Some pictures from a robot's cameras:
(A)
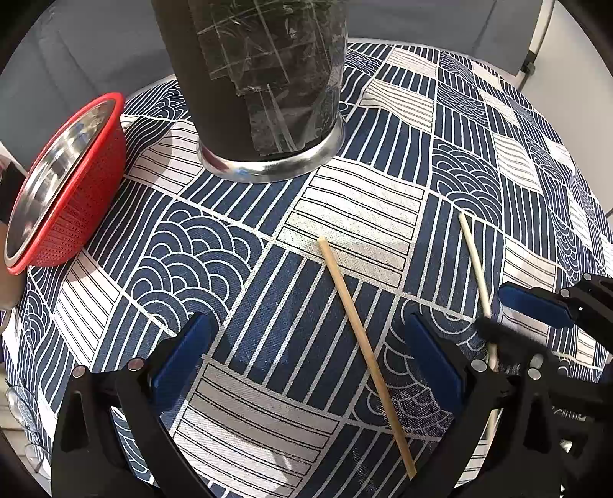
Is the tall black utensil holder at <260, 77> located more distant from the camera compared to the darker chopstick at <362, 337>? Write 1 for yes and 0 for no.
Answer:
0
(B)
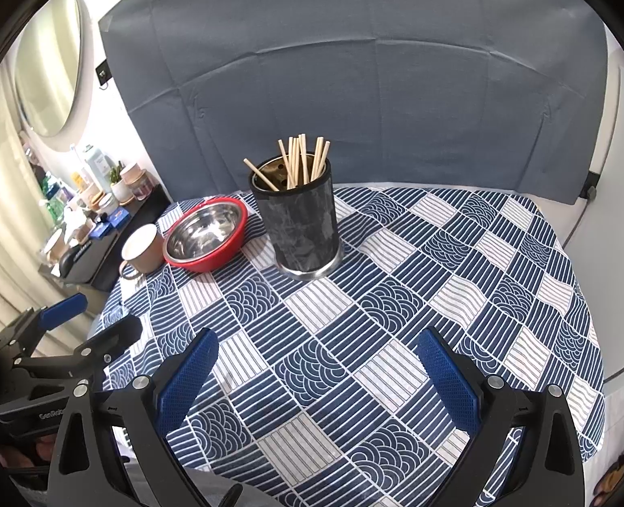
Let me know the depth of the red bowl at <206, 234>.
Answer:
0.476 m
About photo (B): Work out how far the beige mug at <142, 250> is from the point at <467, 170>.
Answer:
0.697 m
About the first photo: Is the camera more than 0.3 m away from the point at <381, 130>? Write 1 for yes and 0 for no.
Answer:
0
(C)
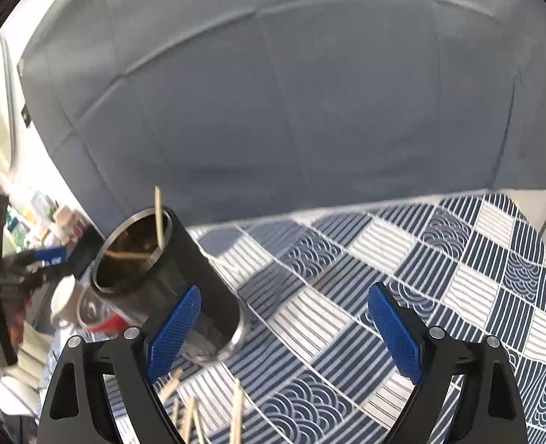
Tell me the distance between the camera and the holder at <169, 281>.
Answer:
0.161 m
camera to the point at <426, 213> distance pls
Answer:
0.296 m
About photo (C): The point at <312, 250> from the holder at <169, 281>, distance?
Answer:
0.210 m
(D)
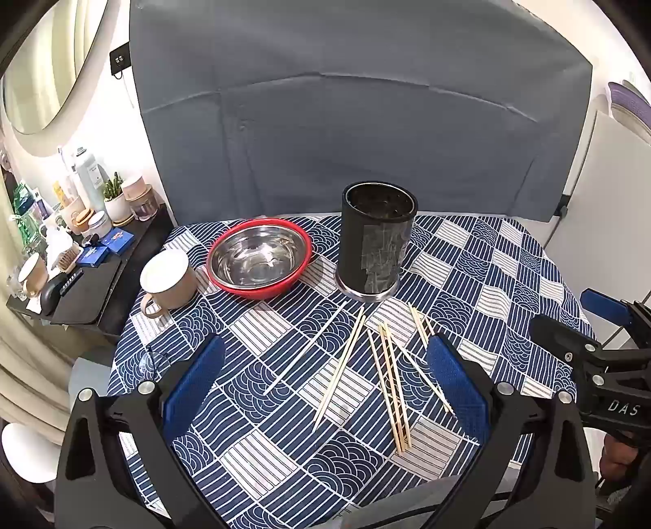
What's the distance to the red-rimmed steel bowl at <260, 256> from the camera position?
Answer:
0.448 m
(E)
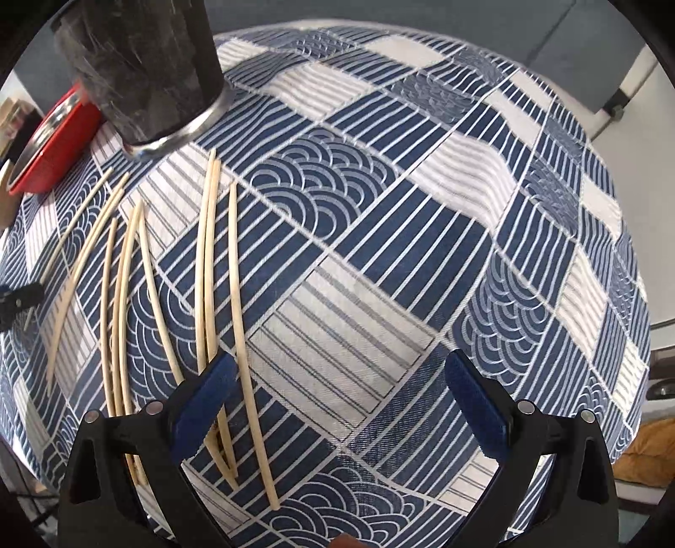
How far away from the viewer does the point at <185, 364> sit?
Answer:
0.119 m
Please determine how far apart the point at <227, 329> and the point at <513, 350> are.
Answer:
0.167 m
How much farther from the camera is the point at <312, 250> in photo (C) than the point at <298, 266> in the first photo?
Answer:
0.196 m
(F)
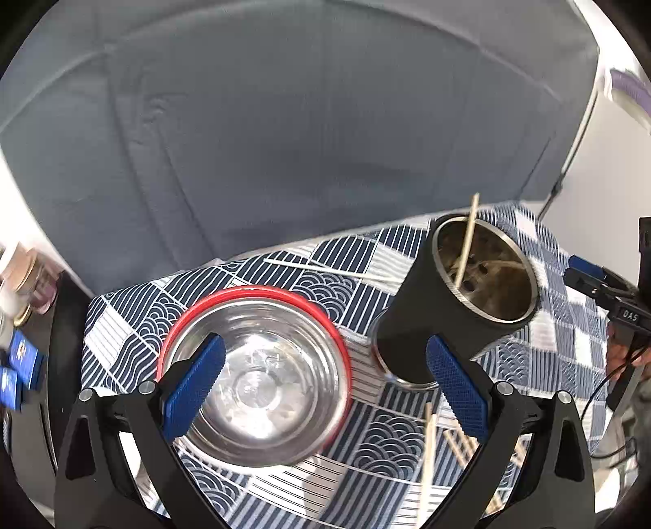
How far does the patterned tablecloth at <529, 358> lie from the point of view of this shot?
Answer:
0.262 m
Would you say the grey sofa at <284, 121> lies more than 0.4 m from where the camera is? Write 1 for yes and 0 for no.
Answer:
0
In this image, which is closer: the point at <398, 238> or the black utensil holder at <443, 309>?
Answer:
the black utensil holder at <443, 309>
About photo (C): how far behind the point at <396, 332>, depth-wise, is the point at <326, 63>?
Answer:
0.139 m
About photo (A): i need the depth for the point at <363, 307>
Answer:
0.116 m
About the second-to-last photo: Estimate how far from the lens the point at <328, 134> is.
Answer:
0.161 m
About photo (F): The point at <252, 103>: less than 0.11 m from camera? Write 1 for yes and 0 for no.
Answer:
0
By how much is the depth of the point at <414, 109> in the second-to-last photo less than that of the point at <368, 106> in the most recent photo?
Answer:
0.051 m
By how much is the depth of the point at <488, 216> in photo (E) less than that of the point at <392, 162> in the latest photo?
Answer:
0.148 m
